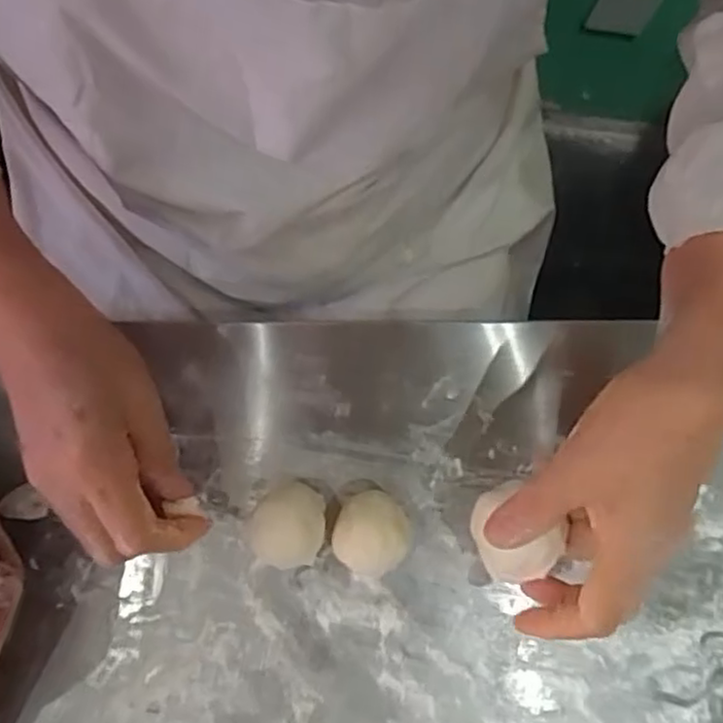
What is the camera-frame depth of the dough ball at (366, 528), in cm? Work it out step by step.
Opposite edges: (370, 489), (370, 578)
Actual size across the line of sight ≈ 5.1 cm
Apparent size = 578 - 489 = 89 px
Focal length ≈ 680 px
Depth = focal length * actual size / apparent size = 680 * 5.1 / 89 = 39.0 cm
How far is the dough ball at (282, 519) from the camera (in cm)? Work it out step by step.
Opposite edges: (288, 481), (288, 569)
Actual size across the line of sight ≈ 5.1 cm
Apparent size = 569 - 481 = 88 px
Depth = focal length * actual size / apparent size = 680 * 5.1 / 88 = 39.4 cm
